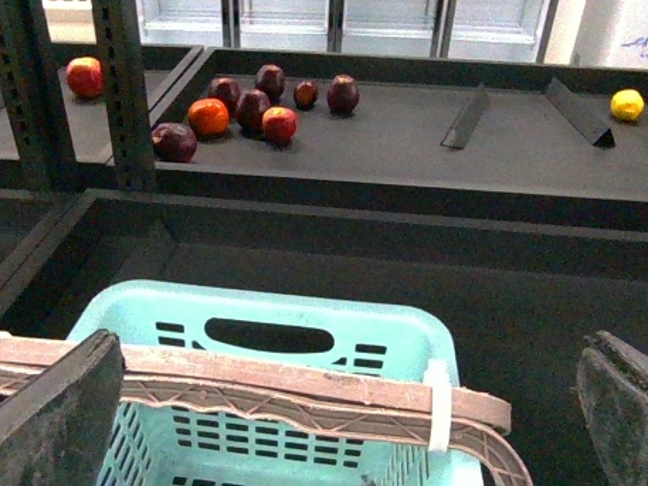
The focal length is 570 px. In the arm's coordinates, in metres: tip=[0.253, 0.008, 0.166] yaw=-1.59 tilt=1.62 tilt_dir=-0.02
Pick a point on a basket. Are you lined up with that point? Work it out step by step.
Basket: at (267, 308)
Spot straight below the gripper: below the image
Gap right in the image ≈ -0.025 m
Gap up in the image ≈ 0.305 m
Image right, in the arm's axes = (cos(yaw), sin(yaw)) = (cos(-1.59), sin(-1.59)) = (-0.019, -1.000)
Image up, in the arm's axes = (-sin(yaw), cos(yaw)) = (1.000, -0.019)
Move = gap right × image right + gap up × image up = -0.025 × (-0.019, -1.000) + 0.305 × (1.000, -0.019) = (0.305, 0.019) m
Target = tip + move = (0.253, 0.008) + (0.305, 0.019) = (0.558, 0.027) m
Distance to move = √(0.305² + 0.019²) = 0.306 m
Lined up (within 0.02 m)? 0.306 ≥ 0.02, so no
